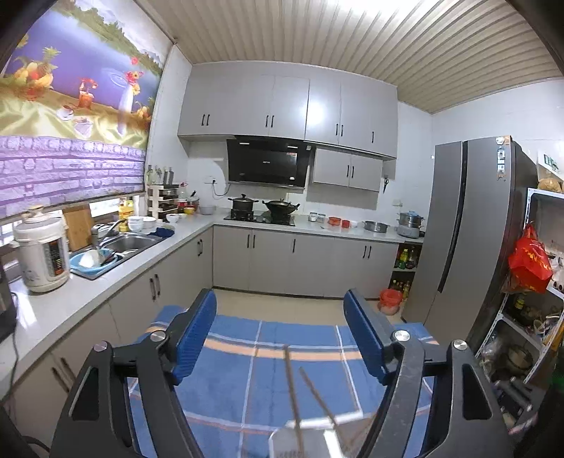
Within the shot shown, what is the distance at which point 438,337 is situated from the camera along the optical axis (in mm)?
1265

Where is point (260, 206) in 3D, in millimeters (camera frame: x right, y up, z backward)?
(-236, 332, -2520)

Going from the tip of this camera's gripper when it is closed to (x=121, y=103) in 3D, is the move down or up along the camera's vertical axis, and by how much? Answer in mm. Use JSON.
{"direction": "up", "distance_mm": 962}

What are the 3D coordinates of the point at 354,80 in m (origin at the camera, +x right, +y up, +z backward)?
(0.831, 1.746, -1.891)

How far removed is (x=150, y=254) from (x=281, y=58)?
2.293 metres

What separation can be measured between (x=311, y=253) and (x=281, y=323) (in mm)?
1600

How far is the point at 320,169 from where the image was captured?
7.279ft

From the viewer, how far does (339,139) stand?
2055mm

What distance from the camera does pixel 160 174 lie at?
186.5 cm

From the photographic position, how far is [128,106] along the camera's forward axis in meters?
1.089

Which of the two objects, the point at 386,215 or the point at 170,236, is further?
the point at 386,215

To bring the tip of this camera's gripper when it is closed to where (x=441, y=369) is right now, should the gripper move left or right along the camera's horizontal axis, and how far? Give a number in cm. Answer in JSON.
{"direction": "right", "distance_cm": 6.1}

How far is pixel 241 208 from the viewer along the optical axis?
2.289 metres

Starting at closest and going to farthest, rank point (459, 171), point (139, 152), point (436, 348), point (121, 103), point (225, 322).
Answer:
1. point (436, 348)
2. point (225, 322)
3. point (121, 103)
4. point (459, 171)
5. point (139, 152)

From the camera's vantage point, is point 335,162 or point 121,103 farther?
point 335,162

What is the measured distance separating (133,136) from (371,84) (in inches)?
97.32

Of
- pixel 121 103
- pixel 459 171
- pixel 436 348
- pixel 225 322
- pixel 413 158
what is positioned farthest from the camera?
pixel 413 158

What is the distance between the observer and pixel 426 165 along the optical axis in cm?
245.0

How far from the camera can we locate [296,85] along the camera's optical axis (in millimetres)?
1927

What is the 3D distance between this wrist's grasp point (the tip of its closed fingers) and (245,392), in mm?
343

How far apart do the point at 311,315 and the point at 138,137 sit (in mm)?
2204

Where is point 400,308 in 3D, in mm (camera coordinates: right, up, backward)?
(1338, -827, -2068)

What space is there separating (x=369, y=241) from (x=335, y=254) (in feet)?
1.284

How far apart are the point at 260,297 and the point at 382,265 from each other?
1.364m

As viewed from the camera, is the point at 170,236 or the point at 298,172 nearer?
the point at 170,236

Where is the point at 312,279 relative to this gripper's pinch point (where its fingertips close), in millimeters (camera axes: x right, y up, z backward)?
(326, -433, -2084)

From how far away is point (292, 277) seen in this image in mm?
2210
